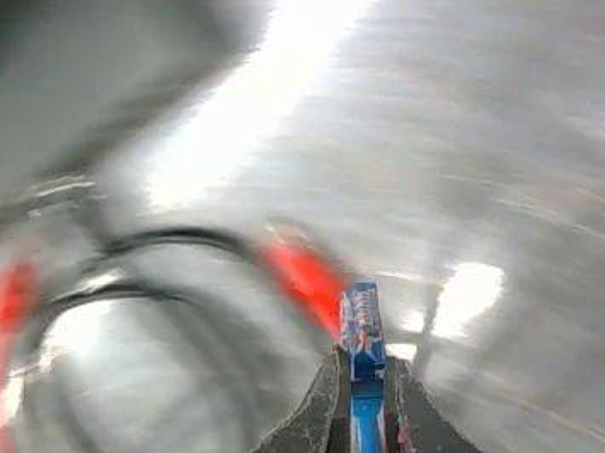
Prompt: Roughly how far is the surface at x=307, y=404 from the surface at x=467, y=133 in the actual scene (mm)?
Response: 132 millimetres

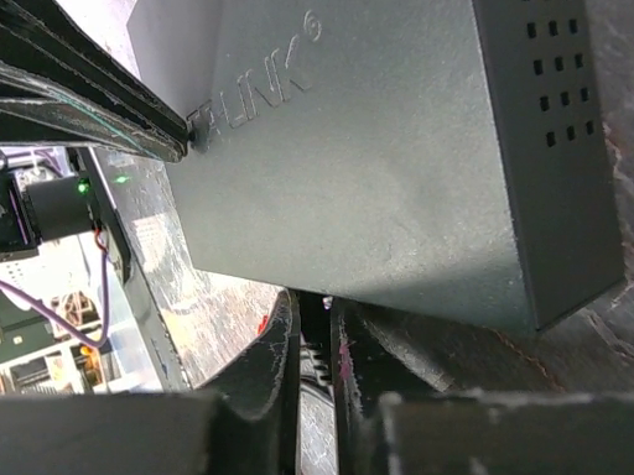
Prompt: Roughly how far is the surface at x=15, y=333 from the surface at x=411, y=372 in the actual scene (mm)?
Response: 5034 millimetres

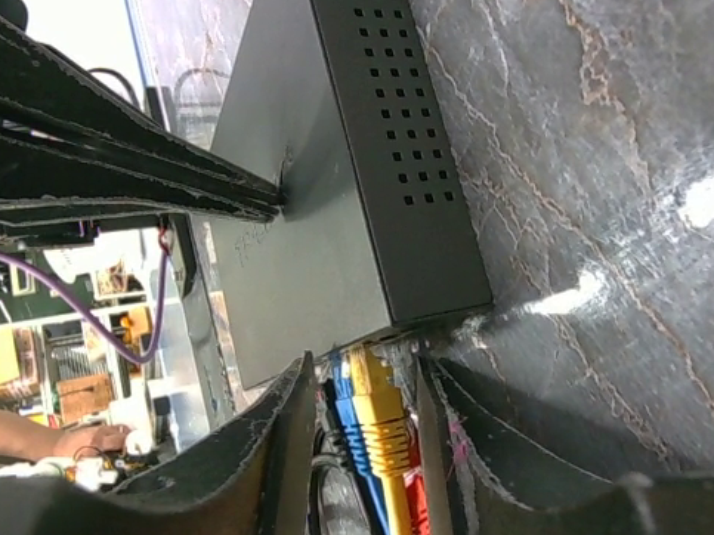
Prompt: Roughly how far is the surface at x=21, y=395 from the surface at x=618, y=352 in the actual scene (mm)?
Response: 3914 millimetres

